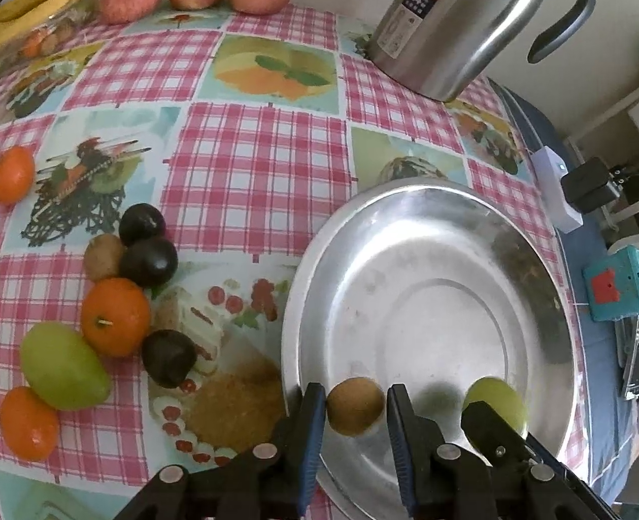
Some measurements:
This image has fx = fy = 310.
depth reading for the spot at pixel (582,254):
0.299 m.
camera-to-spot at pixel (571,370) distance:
0.174 m.
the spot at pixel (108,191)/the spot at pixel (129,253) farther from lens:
The spot at pixel (108,191).
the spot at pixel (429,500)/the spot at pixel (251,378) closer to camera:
The spot at pixel (429,500).
